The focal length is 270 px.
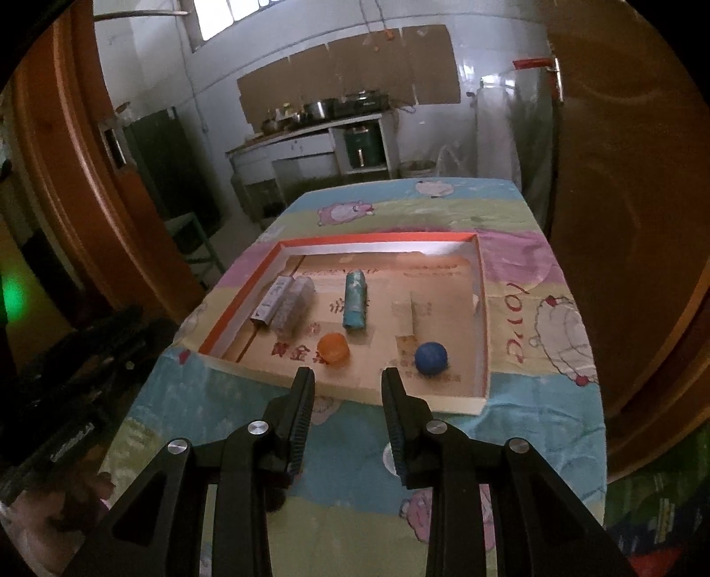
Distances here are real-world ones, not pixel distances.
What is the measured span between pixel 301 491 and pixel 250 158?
2.088 meters

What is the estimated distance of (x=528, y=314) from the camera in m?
0.249

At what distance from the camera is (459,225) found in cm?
40.3

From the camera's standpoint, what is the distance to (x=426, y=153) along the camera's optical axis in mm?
1781

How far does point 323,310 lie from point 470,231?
257 mm

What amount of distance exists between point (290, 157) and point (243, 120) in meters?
0.944

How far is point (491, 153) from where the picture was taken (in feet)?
3.597

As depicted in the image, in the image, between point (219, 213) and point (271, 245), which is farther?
point (219, 213)

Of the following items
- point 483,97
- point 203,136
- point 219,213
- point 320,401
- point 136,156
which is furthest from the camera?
point 219,213

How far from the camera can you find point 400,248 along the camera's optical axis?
1.206 feet

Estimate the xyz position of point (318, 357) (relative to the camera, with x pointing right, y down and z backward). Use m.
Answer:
(-0.032, 0.055, -0.277)

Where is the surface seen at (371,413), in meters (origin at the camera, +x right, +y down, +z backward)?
(0.018, 0.092, -0.218)

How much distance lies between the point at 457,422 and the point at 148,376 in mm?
398

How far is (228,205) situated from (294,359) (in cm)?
290.4

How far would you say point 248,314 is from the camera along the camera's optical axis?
356mm

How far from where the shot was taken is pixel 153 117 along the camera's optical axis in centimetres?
159.9

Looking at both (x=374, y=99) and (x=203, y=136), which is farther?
(x=203, y=136)

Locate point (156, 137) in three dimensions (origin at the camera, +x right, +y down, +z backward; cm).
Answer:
(-179.9, -155.1, -171.9)

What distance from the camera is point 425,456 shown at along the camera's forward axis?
71 millimetres

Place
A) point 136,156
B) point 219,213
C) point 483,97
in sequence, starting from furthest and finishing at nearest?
point 219,213 → point 136,156 → point 483,97

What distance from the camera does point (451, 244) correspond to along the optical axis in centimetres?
33.6

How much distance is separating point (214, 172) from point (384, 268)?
2871mm
